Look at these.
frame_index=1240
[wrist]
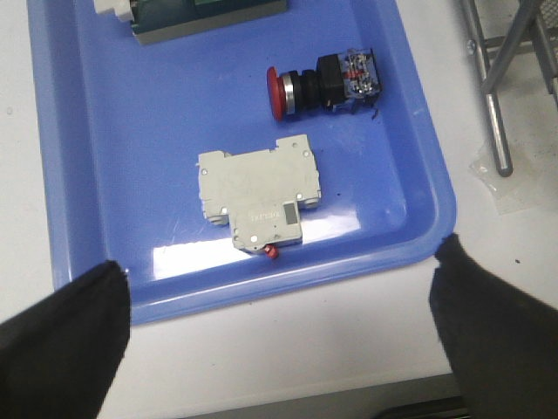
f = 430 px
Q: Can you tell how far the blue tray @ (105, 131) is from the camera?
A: Somewhere near 32.4 centimeters.
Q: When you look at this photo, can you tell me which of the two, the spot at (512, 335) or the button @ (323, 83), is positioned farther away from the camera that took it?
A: My answer is the button @ (323, 83).
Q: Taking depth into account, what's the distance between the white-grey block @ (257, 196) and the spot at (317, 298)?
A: Best guess: 8.3 centimeters.
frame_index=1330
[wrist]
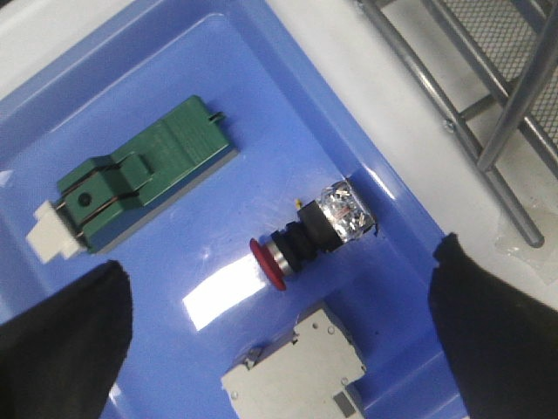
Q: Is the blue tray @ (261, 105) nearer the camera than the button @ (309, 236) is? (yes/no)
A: no
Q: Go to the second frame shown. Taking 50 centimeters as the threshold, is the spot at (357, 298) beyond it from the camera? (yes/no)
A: no
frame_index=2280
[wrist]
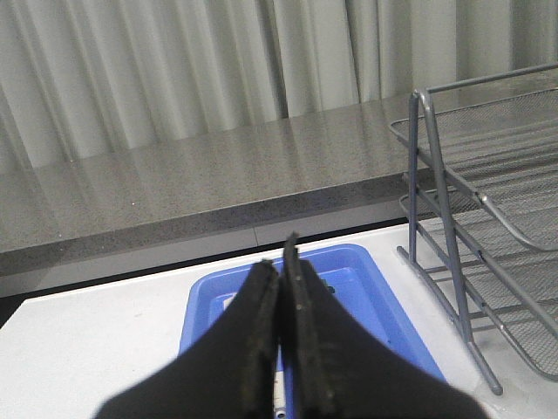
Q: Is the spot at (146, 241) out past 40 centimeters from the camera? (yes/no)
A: yes
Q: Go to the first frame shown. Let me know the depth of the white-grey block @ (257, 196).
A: That's 27.0 centimeters.
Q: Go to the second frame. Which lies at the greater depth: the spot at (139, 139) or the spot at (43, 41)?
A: My answer is the spot at (43, 41).
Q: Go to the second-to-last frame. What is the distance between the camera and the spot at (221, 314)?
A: The camera is 29.2 centimeters from the spot at (221, 314).
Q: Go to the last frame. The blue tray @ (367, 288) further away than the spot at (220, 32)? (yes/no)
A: no
